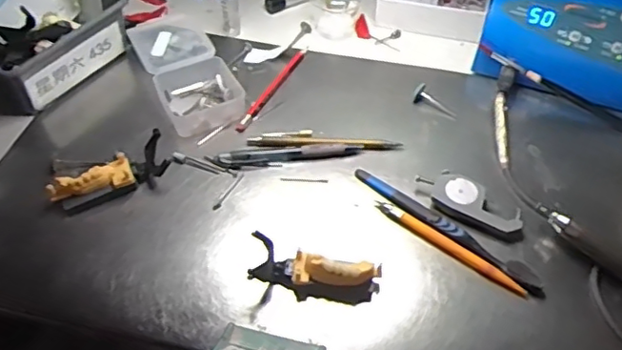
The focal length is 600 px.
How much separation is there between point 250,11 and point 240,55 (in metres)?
0.09

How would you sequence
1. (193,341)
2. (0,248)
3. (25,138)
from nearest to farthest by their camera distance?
(193,341) < (0,248) < (25,138)

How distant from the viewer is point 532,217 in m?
0.51

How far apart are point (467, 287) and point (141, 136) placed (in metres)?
0.34

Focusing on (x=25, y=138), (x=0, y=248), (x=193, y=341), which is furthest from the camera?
(x=25, y=138)

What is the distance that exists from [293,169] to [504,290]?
208 mm

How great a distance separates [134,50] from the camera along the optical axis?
0.64m

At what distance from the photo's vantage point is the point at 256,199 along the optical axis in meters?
0.53

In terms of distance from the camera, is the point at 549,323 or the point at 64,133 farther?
the point at 64,133

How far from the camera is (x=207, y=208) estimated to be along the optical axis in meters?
0.52

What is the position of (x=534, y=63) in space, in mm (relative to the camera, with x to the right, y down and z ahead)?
(230, -114, 615)

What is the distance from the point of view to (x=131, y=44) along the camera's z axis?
63.8 cm

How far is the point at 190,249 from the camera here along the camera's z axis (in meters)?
0.49

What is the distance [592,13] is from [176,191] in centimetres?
44.9

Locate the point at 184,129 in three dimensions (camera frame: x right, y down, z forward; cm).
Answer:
(-12.1, -4.3, 56.8)

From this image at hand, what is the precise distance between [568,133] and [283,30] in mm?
334

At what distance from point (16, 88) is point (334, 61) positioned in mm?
318

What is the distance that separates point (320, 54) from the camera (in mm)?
667

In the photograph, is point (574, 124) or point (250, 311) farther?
point (574, 124)

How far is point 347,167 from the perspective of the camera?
0.55m

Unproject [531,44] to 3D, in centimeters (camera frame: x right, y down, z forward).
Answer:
(22.5, -13.3, 61.1)

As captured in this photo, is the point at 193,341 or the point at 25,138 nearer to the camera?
the point at 193,341

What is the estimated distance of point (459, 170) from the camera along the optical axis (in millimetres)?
557
